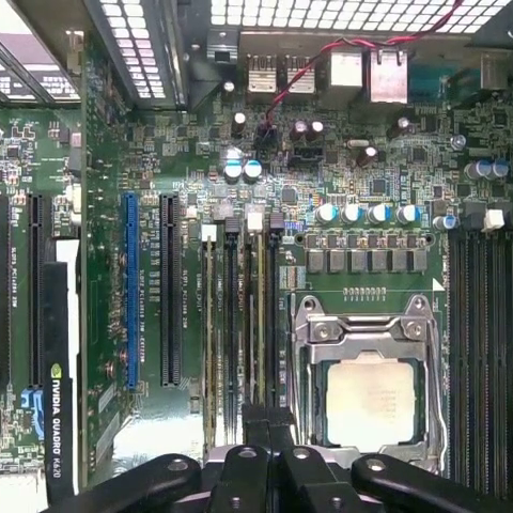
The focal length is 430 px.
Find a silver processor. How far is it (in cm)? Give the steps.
Location: (369, 402)
Opposite edges: (326, 399), (415, 405)
Span in pixels = sqrt((415 - 326)**2 + (405 - 399)**2) = 89 px
True span ~ 4.4 cm
Depth = focal length * true span / span in pixels = 430 * 4.4 / 89 = 21.3 cm
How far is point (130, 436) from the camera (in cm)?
20.3
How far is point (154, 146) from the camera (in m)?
0.21
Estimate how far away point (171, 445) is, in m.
0.20
